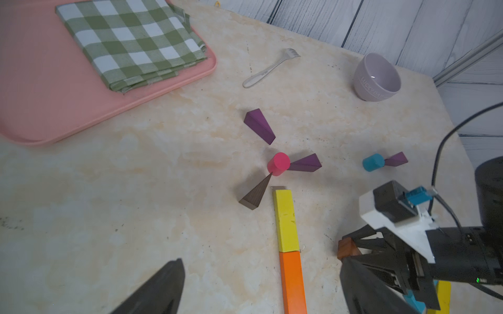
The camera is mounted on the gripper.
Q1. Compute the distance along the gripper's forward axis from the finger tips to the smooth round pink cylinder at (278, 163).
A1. around 0.195 m

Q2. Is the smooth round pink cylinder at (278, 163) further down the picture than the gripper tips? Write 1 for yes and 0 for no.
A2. 0

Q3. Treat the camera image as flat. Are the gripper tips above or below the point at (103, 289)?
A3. above

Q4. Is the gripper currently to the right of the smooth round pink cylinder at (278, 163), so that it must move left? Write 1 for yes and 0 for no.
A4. 0

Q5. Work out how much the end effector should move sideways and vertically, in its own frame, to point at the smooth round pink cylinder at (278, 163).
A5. right 0.034 m; down 0.038 m

